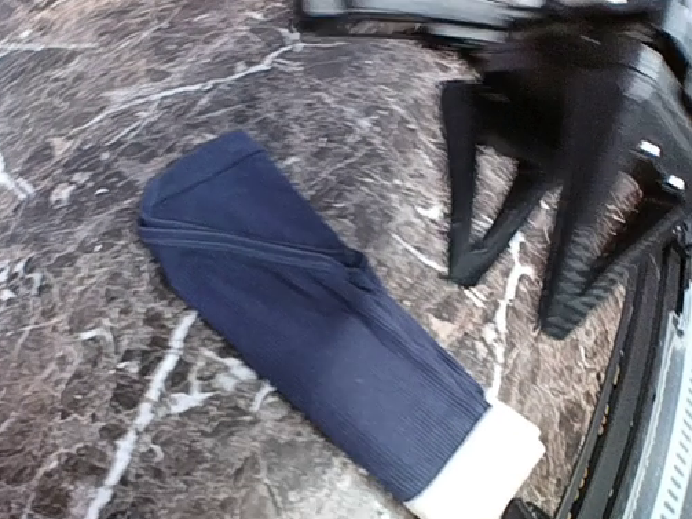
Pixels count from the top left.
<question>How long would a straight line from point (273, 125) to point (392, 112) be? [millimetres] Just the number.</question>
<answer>98</answer>
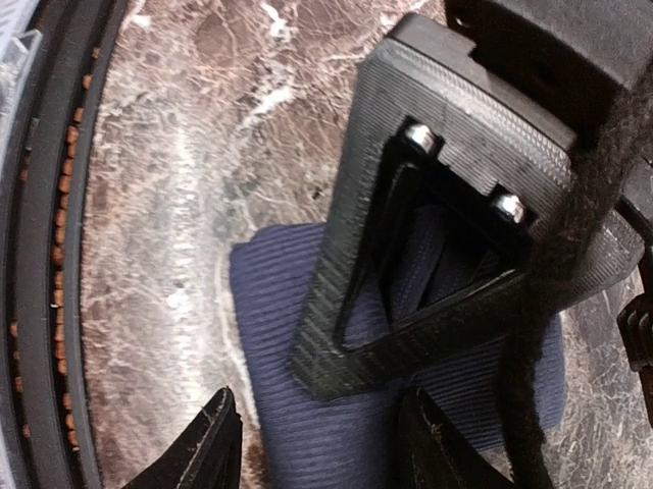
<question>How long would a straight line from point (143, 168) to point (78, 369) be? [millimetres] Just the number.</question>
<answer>87</answer>
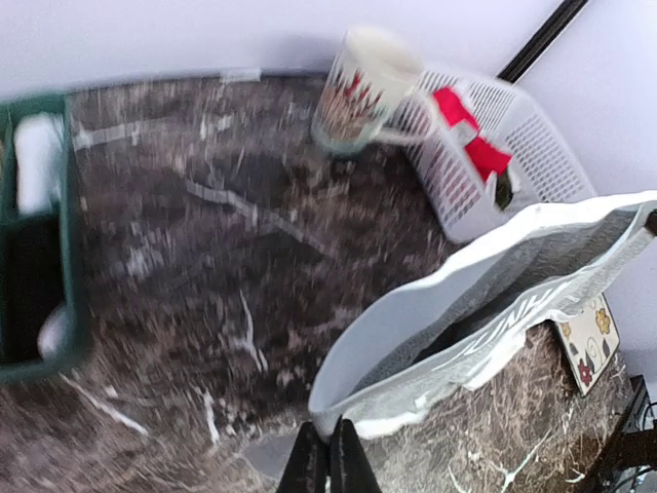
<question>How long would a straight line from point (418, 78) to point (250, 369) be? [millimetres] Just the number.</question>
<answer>314</answer>
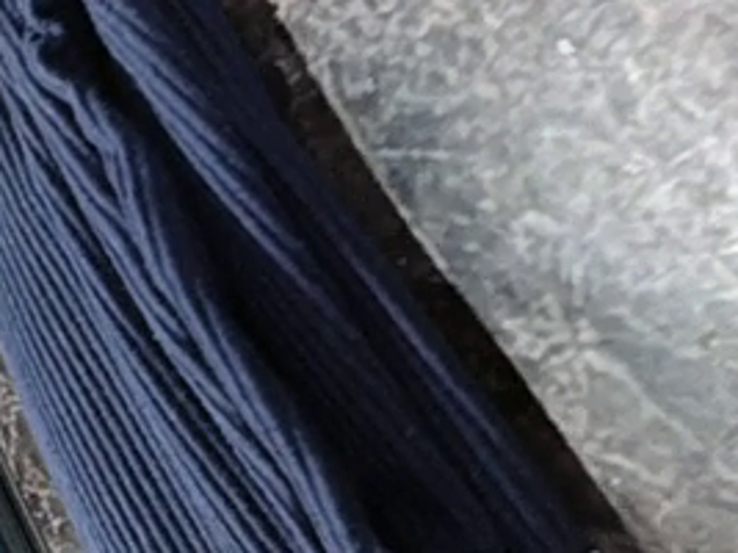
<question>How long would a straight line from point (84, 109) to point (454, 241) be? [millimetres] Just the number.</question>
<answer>52</answer>
